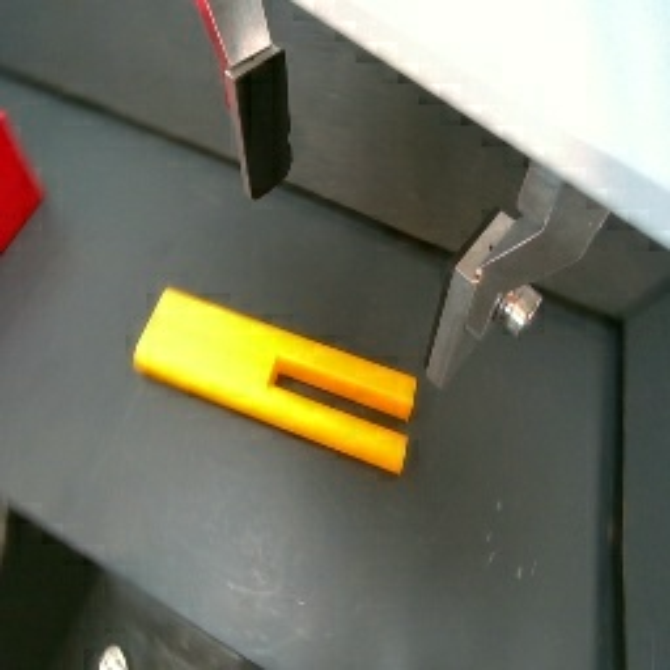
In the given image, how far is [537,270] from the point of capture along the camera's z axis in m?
0.104

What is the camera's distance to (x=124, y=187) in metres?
0.298

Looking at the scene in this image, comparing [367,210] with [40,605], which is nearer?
[40,605]

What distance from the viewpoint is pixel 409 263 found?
0.893 ft

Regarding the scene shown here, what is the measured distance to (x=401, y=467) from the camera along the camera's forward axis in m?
0.201

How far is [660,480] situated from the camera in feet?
0.628

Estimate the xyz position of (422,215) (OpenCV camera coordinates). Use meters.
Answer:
(0.063, -0.059, 0.268)

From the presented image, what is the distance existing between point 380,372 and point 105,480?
0.483 ft

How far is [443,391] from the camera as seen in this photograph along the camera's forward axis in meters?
0.232

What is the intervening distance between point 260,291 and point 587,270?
0.201 meters

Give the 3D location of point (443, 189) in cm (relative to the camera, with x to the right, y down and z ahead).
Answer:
(7.5, -7.0, 26.2)

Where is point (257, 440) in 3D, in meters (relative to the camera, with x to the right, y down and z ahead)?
(-0.037, 0.042, 0.217)

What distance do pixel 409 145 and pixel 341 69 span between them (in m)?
0.060

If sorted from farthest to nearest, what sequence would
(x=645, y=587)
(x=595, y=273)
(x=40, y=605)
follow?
(x=595, y=273)
(x=645, y=587)
(x=40, y=605)

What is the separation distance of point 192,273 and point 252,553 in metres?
0.140

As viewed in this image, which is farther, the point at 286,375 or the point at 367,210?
the point at 367,210

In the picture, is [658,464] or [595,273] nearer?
[658,464]

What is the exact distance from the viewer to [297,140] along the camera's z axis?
0.936 ft

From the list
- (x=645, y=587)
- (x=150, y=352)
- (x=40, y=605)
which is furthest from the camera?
(x=150, y=352)

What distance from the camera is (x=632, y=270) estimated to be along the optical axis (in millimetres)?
238

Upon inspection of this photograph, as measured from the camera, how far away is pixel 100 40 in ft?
1.048

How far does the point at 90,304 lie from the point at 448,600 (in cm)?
23.9

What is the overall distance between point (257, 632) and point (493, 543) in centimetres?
11.5
